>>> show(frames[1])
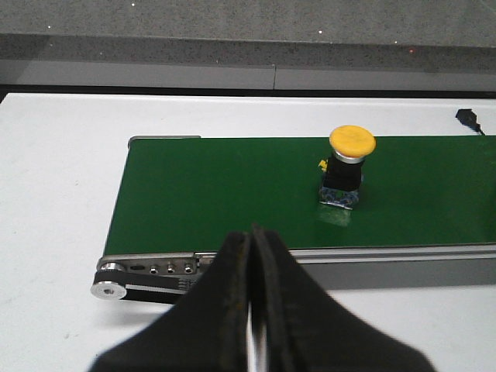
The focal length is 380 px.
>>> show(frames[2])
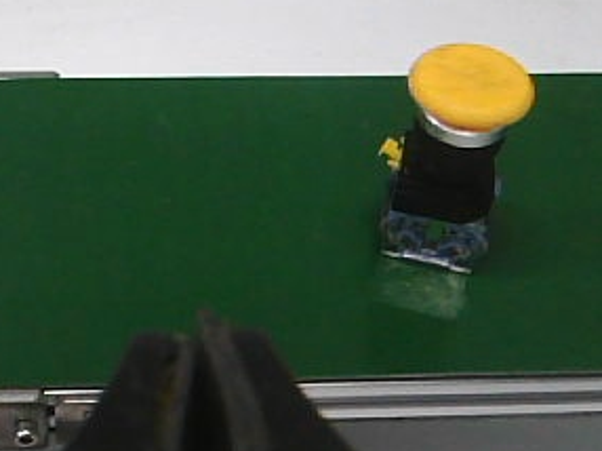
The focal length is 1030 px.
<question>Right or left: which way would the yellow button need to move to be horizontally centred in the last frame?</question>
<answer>left</answer>
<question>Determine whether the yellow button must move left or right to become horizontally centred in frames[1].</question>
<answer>left</answer>
